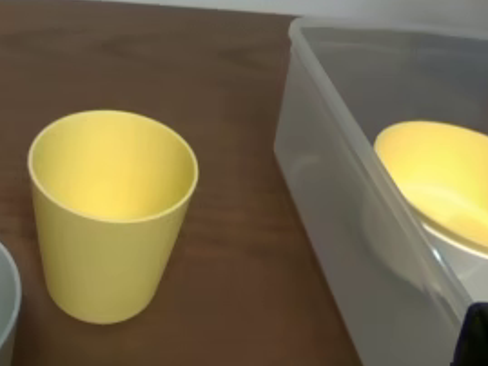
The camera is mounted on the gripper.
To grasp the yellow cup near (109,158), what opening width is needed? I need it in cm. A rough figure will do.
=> 6 cm.
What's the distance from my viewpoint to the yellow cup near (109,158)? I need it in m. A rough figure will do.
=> 0.30 m.
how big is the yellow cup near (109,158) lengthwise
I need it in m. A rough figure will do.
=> 0.10 m.
